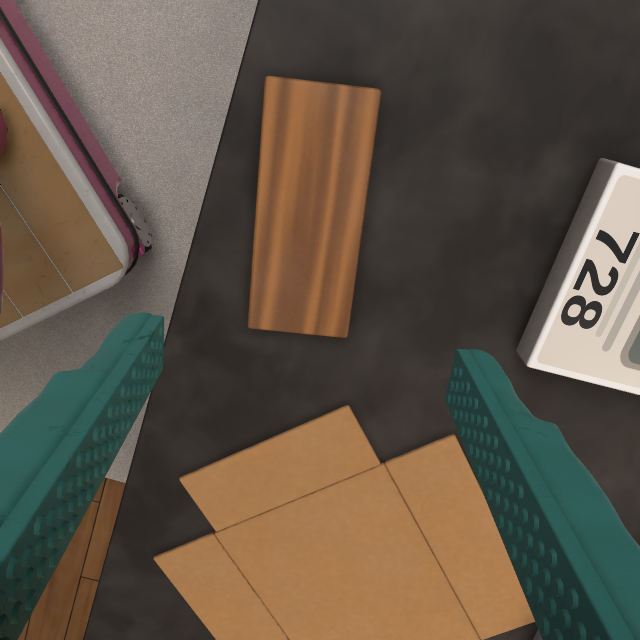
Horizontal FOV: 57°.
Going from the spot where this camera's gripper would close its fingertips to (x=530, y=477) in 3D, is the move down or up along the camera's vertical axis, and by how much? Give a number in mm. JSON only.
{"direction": "down", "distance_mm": 19}

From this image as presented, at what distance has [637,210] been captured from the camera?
310 millimetres

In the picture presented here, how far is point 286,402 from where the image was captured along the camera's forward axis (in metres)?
0.377

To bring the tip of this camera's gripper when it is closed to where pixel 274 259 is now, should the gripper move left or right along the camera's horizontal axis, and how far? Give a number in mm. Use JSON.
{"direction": "left", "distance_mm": 23}

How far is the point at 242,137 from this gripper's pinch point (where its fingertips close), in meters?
0.188

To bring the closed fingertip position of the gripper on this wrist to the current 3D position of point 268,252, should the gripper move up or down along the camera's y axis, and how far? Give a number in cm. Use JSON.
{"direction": "up", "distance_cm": 4.9}

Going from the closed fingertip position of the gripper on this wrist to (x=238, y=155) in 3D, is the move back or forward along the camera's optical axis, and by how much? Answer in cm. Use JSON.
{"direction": "forward", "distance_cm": 15.2}

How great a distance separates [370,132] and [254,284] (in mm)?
105

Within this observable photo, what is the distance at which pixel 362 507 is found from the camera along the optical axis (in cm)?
40.4

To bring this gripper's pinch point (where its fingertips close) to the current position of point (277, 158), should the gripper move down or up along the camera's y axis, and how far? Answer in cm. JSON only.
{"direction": "up", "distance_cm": 9.7}

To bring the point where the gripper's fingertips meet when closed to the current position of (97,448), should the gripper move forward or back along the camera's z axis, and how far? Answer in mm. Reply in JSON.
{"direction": "back", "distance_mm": 55}

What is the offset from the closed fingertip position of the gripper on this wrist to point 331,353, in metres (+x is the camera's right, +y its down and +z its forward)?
(0.010, 0.010, 0.196)

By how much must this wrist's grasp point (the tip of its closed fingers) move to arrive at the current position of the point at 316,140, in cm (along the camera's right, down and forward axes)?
(0.1, -10.5, 14.4)

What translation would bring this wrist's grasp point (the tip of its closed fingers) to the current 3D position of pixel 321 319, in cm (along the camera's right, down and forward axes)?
(0.4, -1.1, 18.1)

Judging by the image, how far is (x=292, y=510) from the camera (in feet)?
1.328

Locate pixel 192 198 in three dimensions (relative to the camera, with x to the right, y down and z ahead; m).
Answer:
(-0.222, -0.212, 1.033)

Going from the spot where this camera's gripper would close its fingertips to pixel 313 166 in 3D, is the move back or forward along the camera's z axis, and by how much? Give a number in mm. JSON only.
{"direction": "forward", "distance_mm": 149}

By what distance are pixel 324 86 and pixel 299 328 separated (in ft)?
0.440

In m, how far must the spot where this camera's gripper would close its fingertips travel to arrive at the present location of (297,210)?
0.173

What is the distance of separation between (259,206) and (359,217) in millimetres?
55
